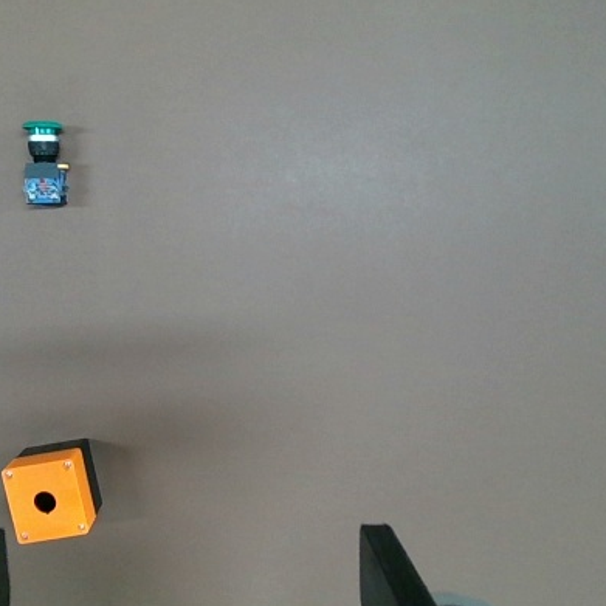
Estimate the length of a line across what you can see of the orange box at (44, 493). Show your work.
True span ≈ 8.6 cm
Edge pixels: (8, 502), (96, 482)
Span in the image = √((96 - 8)² + (502 - 482)²) = 90 px
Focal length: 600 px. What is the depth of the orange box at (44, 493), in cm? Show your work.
Distance from the camera = focal length · true span / span in the image = 600 · 8.6 / 90 = 57.3 cm
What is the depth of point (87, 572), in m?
0.660
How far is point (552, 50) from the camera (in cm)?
57.4
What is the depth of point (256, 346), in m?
0.621
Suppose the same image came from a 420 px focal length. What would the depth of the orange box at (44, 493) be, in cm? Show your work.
Distance from the camera = focal length · true span / span in the image = 420 · 8.6 / 90 = 40.1 cm
